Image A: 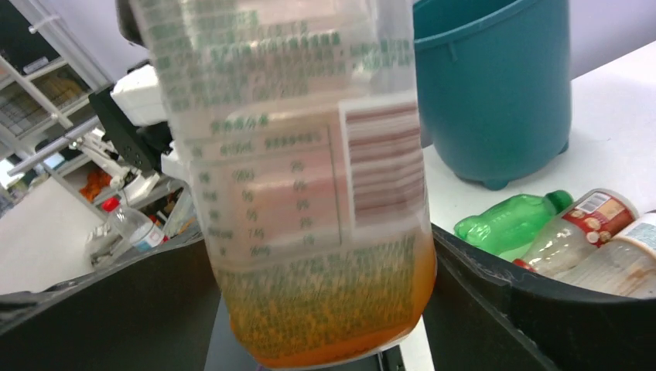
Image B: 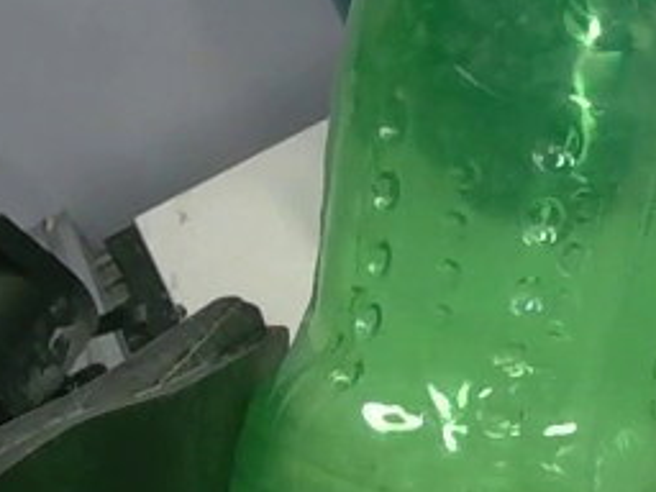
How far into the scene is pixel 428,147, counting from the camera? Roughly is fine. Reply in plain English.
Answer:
11 cm or so.
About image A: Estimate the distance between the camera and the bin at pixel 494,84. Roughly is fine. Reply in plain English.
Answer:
Approximately 41 cm.
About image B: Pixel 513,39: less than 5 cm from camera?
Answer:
no
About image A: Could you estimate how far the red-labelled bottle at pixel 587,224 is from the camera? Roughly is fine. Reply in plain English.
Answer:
37 cm, roughly.
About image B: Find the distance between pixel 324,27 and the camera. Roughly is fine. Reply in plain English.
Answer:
That's 80 cm.
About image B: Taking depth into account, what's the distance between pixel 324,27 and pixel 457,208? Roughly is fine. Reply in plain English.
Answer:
Roughly 70 cm in a straight line.
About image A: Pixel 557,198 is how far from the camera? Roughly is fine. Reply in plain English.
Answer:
The camera is 44 cm from pixel 557,198.
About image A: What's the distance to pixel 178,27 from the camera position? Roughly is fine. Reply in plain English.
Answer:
Its depth is about 7 cm.
